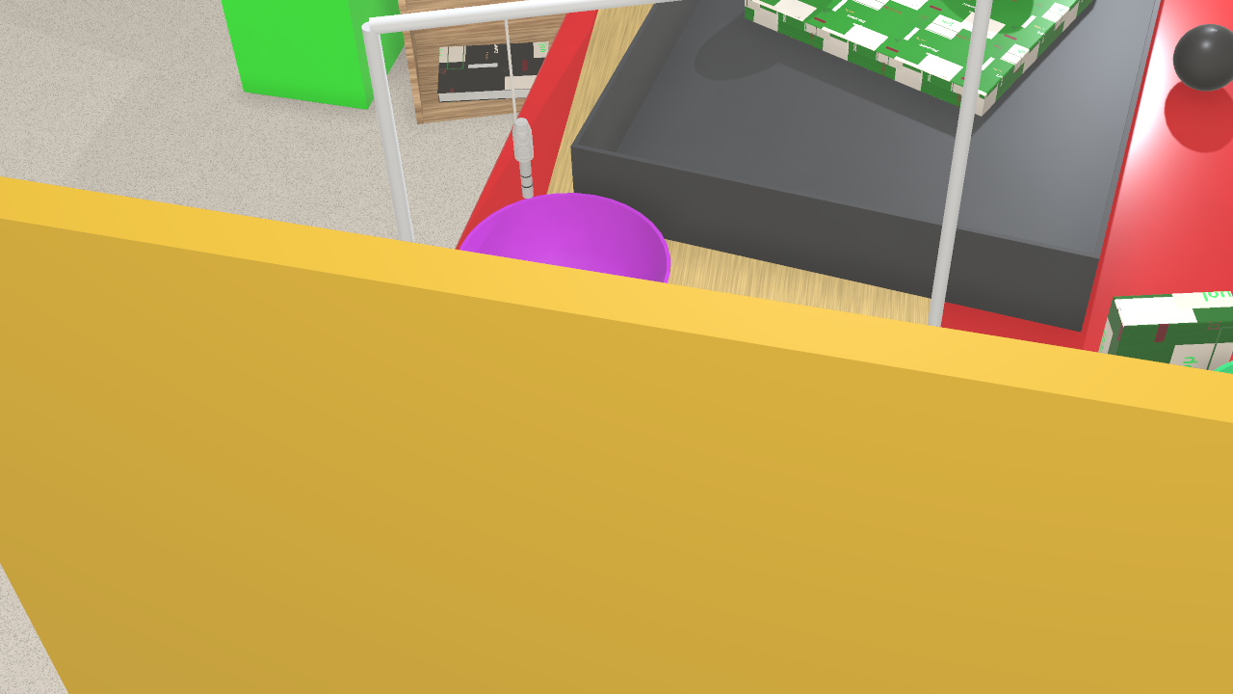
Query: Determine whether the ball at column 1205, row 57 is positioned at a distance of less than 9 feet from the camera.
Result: yep
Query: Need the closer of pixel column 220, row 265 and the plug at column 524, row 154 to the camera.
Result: pixel column 220, row 265
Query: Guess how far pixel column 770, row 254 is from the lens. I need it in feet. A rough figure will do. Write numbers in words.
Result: four feet
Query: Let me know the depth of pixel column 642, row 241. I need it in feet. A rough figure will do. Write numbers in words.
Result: four feet
